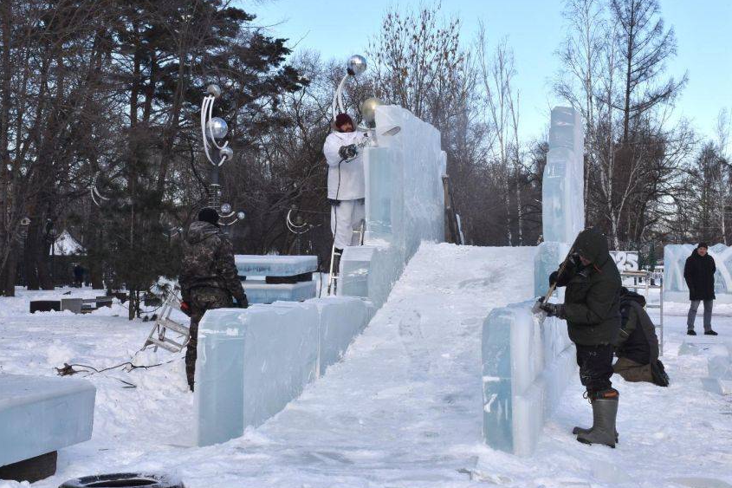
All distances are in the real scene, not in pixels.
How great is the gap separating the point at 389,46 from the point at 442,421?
2729 centimetres

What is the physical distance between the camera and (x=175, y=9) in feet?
87.4

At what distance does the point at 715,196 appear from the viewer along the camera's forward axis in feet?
147

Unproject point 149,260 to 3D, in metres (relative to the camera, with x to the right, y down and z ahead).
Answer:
(-3.63, 0.28, 14.89)

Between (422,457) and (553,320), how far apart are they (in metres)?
2.52

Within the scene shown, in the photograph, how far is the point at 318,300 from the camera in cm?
835

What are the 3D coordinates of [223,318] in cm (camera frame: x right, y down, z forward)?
(-97, 51, 608)

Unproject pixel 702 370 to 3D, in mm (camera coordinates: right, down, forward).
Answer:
(3855, 1447, 9996)

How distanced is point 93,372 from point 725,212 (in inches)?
1512

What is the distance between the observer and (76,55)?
17.1 meters

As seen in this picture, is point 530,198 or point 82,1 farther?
point 530,198

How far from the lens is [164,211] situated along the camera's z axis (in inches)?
608

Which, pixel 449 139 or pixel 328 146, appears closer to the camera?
pixel 328 146

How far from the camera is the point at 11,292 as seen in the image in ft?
83.8

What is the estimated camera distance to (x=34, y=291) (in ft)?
98.7

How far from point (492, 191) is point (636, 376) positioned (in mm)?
27546

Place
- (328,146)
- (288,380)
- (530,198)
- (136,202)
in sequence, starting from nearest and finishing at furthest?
(288,380) < (328,146) < (136,202) < (530,198)

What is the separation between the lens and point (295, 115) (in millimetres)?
33948

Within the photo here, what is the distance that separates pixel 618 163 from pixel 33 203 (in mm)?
24801

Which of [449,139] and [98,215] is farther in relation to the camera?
[449,139]

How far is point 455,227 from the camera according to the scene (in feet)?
45.7

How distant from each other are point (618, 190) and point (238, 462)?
33408 millimetres

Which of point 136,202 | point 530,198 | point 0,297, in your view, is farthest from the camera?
point 530,198
